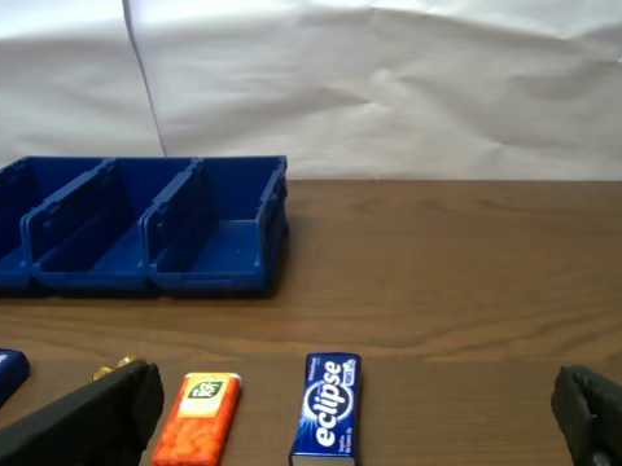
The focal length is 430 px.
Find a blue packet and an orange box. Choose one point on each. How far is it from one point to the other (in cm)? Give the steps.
Blue packet: at (325, 445), depth ≈ 23.9 cm
Orange box: at (196, 431), depth ≈ 25.5 cm
Difference across the image ≈ 8.0 cm
Depth difference = 25.5 − 23.9 = 1.6 cm
Distance = √(difference across the image² + depth difference²) = √(8.0² + 1.6²) = 8.2 cm
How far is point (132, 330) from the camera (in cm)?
35.1
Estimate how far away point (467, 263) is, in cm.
43.6
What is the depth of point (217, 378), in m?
0.288
